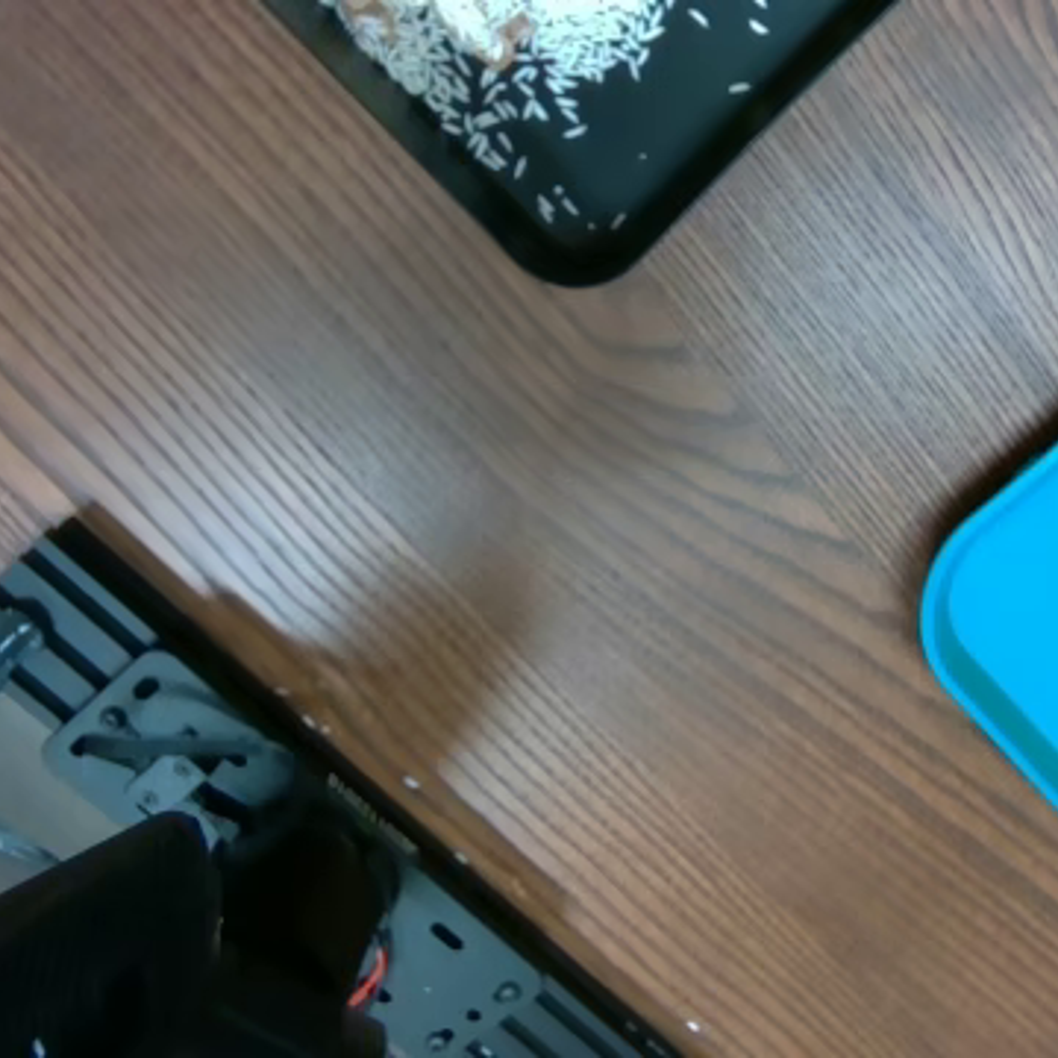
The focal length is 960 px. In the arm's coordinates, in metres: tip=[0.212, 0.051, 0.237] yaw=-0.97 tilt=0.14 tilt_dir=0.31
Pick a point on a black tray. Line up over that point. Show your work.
Black tray: pixel (665, 119)
Spot straight below the gripper: (643, 403)
Offset right in the image ≈ 0.007 m
Offset up in the image ≈ 0.091 m
Image right, in the arm's axes = (cos(yaw), sin(yaw)) = (cos(-0.97), sin(-0.97)) = (0.565, -0.825)
Image up, in the arm's axes = (-sin(yaw), cos(yaw)) = (0.825, 0.565)
Move = offset right × image right + offset up × image up = 0.007 × (0.565, -0.825) + 0.091 × (0.825, 0.565) = (0.079, 0.046) m
Goal = tip + move = (0.212, 0.051) + (0.079, 0.046) = (0.291, 0.097) m
Distance to move = √(0.079² + 0.046²) = 0.091 m
Lined up before the move (within 0.02 m)? 0.091 ≥ 0.02, so no
